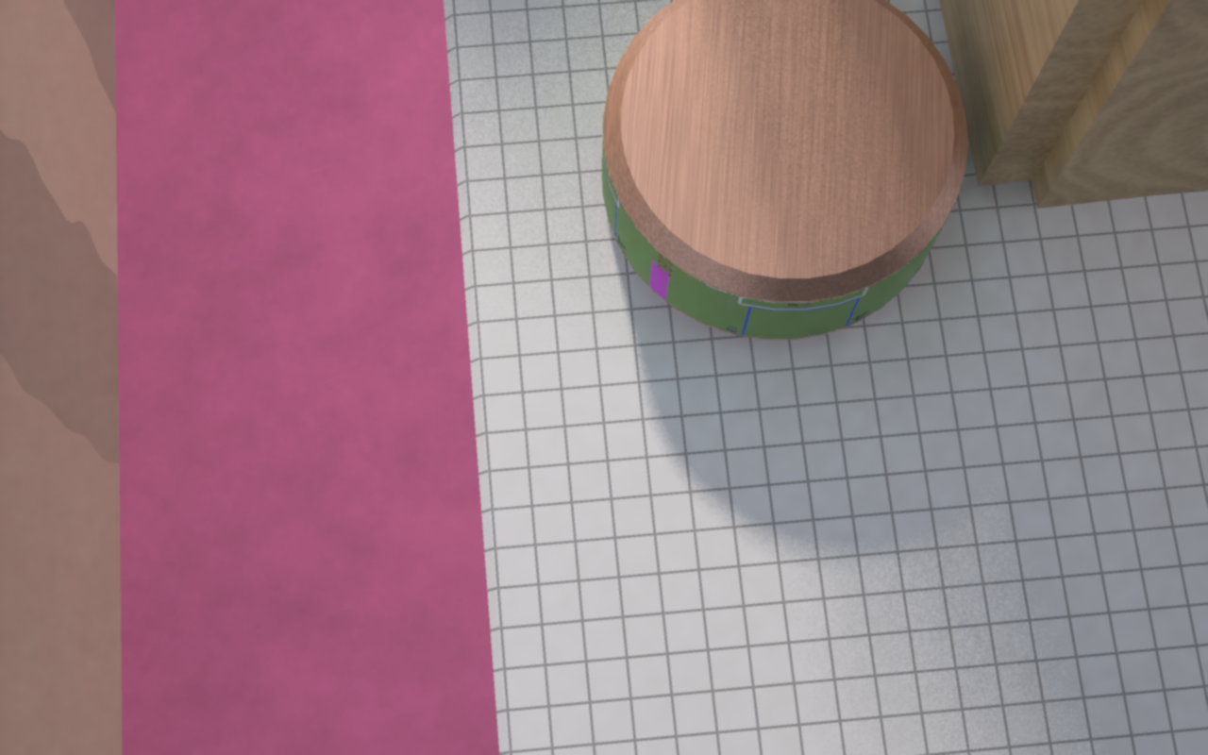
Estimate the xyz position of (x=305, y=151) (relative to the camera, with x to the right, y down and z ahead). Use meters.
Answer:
(-0.243, -0.184, 1.397)

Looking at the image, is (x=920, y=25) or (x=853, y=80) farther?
(x=920, y=25)

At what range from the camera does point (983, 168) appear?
16.50 inches

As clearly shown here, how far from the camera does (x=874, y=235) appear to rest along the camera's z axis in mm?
387

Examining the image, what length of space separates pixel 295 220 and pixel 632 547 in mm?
1025

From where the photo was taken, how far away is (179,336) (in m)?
1.348

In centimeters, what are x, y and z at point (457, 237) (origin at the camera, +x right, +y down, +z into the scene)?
(-11.8, -11.2, 137.6)

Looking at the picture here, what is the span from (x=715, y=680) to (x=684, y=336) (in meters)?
0.083

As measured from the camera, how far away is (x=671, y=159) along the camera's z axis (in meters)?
0.392

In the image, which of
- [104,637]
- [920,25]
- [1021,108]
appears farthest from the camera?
[104,637]

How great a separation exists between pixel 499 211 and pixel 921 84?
0.107 meters

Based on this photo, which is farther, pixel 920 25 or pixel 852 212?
pixel 920 25

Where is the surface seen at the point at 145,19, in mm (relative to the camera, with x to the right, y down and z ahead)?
(-382, -299, 1432)

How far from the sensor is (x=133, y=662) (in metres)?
1.271

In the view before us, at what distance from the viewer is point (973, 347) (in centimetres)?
41.7

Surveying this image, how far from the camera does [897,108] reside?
1.302ft

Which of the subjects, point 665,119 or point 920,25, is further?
point 920,25

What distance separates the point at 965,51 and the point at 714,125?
0.073 metres

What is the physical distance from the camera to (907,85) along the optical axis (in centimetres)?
39.9

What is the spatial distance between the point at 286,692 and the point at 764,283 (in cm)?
95.6

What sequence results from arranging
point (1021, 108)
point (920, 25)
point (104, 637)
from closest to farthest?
point (1021, 108) < point (920, 25) < point (104, 637)

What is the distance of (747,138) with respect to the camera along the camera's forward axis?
1.293 feet

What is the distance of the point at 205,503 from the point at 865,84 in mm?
994
